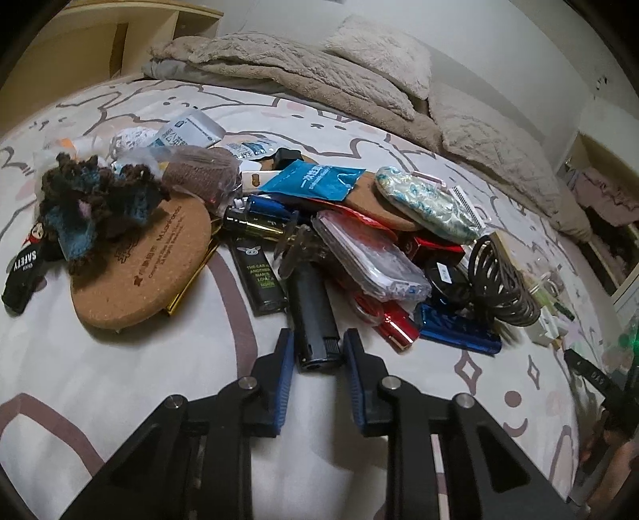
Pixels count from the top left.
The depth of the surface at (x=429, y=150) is 59.2 centimeters.
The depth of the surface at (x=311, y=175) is 17.7 centimeters.
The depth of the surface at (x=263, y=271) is 14.0 centimeters.
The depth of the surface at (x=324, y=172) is 18.3 centimeters.
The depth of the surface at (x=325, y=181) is 17.8 centimeters.
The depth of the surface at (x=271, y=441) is 8.5 centimeters.
